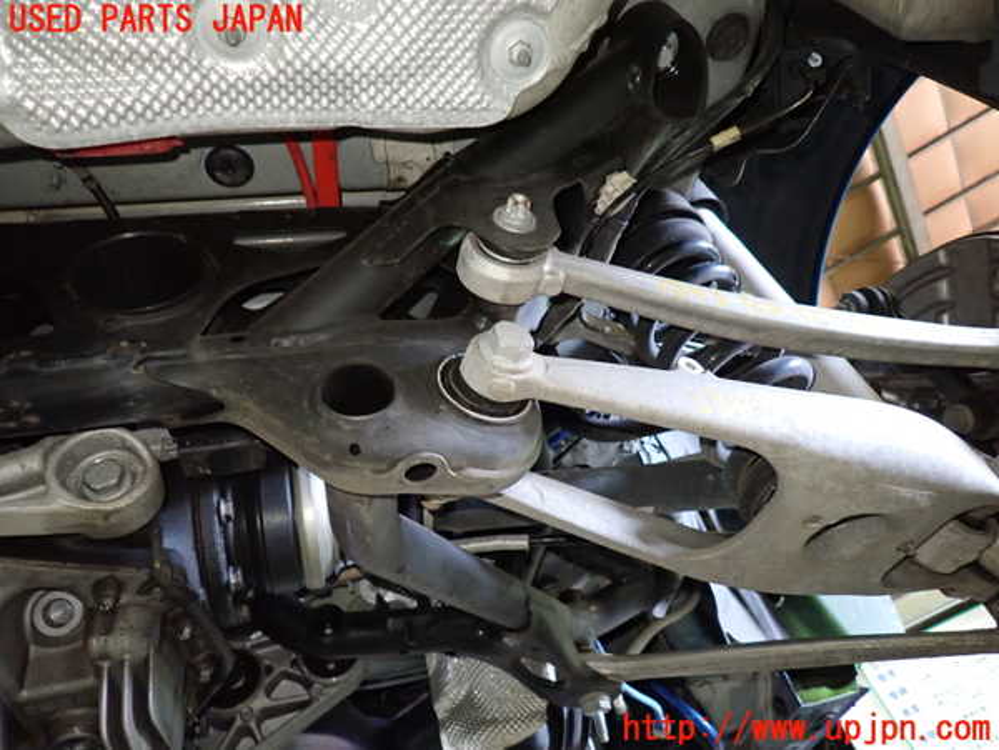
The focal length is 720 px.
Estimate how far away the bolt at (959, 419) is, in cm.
57.0
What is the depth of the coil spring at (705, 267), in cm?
63.0
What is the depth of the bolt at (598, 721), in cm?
58.0
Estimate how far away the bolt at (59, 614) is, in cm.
43.0
